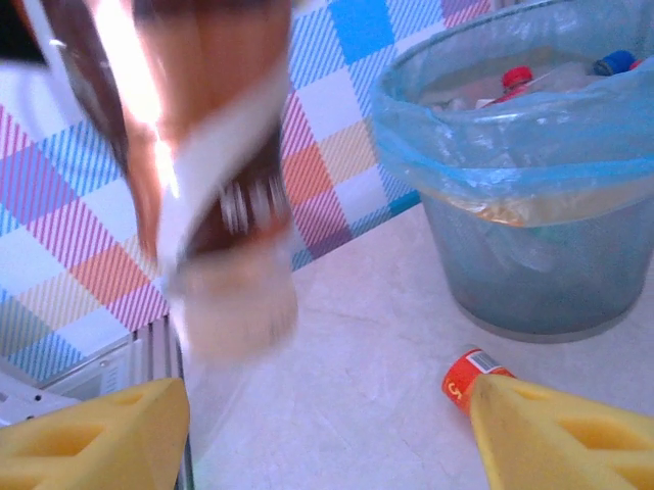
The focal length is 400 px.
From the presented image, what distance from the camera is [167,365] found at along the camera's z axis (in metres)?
0.610

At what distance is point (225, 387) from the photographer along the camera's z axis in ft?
1.769

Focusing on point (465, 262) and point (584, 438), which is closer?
point (584, 438)

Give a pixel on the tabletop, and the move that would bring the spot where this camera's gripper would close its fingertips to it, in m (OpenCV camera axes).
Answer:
(358, 327), offset (0.047, 0.073, 0.447)

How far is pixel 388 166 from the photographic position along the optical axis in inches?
14.08

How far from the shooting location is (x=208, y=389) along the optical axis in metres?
0.546

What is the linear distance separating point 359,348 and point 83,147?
1.494 ft

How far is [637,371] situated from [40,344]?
812 millimetres

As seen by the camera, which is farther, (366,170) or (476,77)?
(366,170)

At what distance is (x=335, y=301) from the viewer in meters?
0.590

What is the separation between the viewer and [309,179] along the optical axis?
2.226ft

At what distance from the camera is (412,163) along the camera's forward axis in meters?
0.320

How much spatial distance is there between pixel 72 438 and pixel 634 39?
51.7 cm

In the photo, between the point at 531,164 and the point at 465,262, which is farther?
the point at 465,262

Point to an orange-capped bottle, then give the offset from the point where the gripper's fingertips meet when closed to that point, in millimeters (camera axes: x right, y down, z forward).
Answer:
(465, 377), offset (131, 86, 277)

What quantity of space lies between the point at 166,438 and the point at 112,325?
27.22 inches

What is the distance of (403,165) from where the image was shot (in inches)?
13.10

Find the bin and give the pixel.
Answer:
[511, 164]

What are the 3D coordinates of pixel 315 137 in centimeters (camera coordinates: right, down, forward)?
(-1.1, -17.6, 64.7)

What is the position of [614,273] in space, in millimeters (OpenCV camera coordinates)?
(267, 24, 363)
